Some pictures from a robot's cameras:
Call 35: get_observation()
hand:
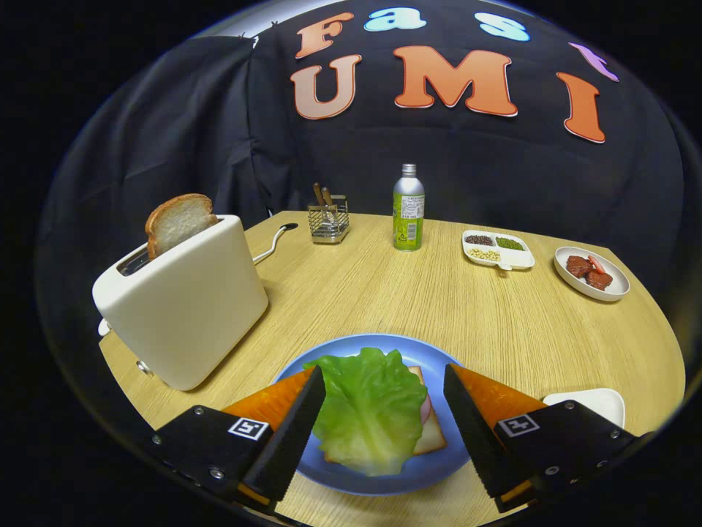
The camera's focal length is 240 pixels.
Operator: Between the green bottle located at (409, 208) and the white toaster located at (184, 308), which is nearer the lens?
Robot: Closer: the white toaster
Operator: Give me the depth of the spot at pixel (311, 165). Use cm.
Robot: I'd estimate 86.9 cm.
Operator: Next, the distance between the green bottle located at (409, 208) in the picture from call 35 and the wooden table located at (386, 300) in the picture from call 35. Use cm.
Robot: Best guess: 21.6 cm.
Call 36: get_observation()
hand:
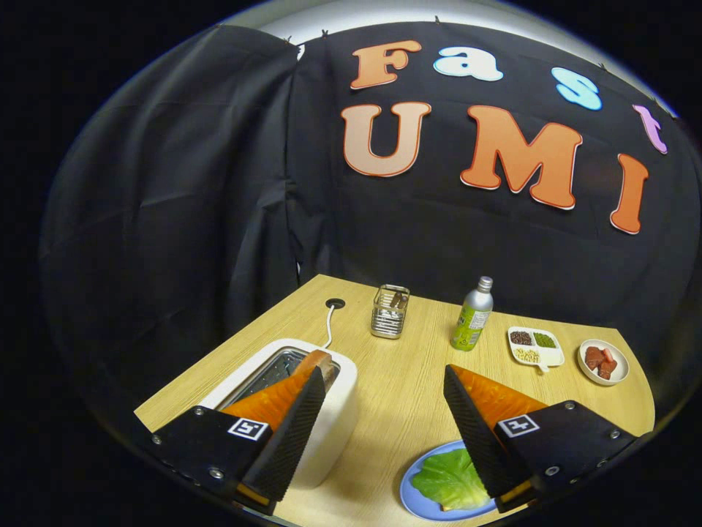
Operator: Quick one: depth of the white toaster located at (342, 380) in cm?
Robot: 21.2 cm or so.
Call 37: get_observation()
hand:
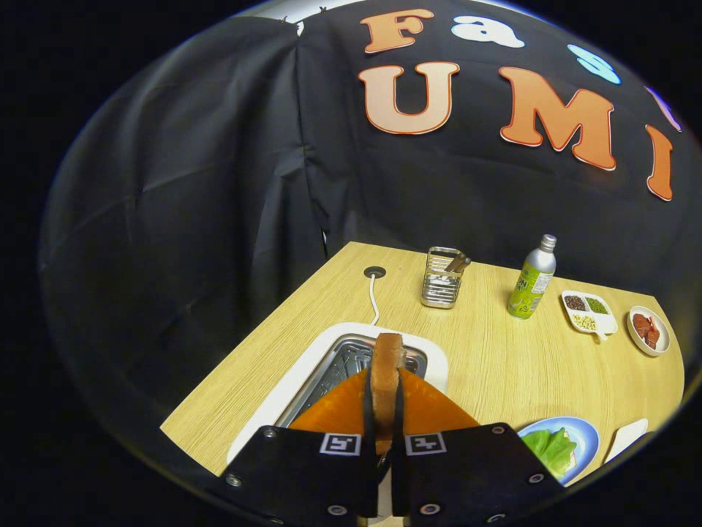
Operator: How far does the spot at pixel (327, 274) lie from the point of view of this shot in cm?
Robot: About 58.7 cm.
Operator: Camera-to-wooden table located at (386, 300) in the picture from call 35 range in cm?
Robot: Roughly 35.7 cm from the viewpoint.
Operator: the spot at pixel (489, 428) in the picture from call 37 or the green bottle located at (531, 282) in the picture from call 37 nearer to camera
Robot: I'd say the spot at pixel (489, 428) in the picture from call 37.
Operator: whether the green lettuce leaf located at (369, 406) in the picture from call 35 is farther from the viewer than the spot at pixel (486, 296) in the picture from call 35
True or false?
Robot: false
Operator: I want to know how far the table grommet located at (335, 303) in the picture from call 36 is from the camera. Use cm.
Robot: It's about 64.1 cm away.
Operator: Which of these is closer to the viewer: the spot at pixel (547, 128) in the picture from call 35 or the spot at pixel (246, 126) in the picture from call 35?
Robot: The spot at pixel (547, 128) in the picture from call 35 sits closer.
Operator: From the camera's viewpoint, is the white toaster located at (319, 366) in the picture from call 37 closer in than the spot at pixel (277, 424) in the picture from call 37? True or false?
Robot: false
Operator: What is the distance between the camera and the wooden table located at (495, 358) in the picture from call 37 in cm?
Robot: The depth is 31.5 cm.
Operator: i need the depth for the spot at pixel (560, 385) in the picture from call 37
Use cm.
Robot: Estimated at 22.6 cm.
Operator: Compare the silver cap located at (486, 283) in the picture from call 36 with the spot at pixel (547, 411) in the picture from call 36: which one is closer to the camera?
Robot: That would be the spot at pixel (547, 411) in the picture from call 36.
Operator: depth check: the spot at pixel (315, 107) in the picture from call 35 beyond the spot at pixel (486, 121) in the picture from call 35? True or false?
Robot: true
